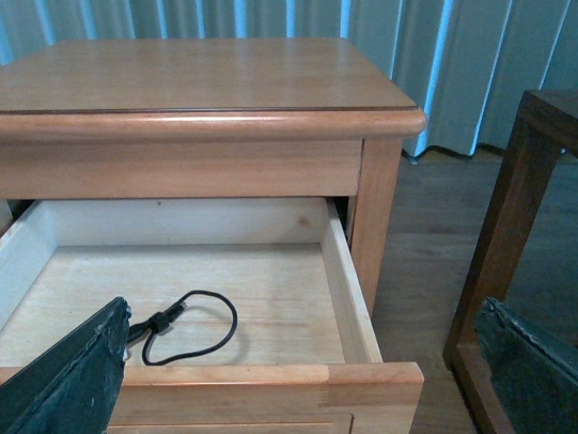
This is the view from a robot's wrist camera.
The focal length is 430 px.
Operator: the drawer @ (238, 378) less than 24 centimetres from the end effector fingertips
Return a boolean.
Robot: True
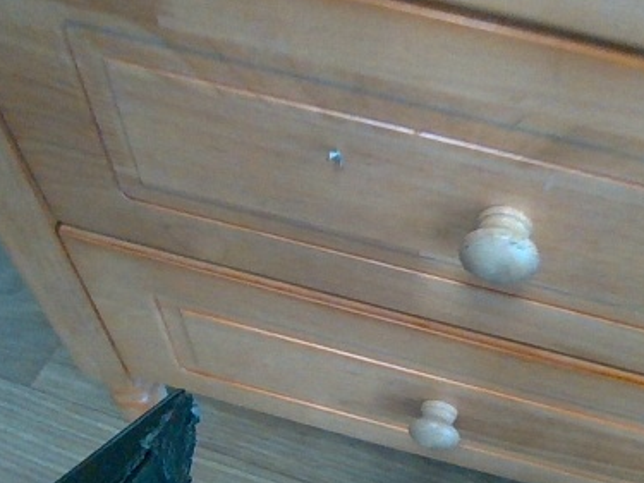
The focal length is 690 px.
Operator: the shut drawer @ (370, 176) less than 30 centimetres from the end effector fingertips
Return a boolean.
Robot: True
